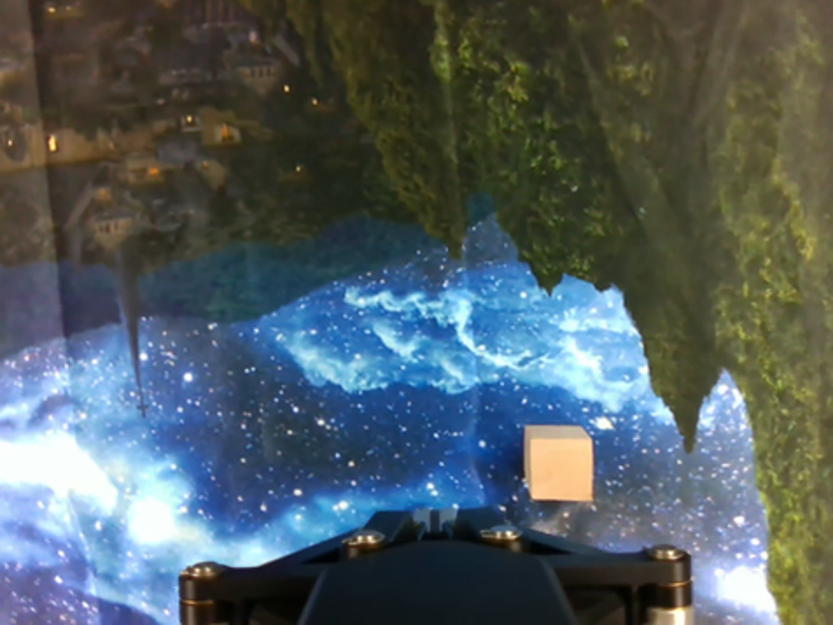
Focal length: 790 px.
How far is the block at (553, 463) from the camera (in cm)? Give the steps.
Actual size ≈ 3.2 cm
Opposite edges: (525, 463), (592, 463)
Size in pixels = 592 - 525 = 67 px
Distance = focal length × actual size / size in pixels = 790 × 3.2 / 67 = 37.7 cm
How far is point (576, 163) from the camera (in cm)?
39.3
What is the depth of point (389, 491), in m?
0.41
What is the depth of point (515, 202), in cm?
39.4
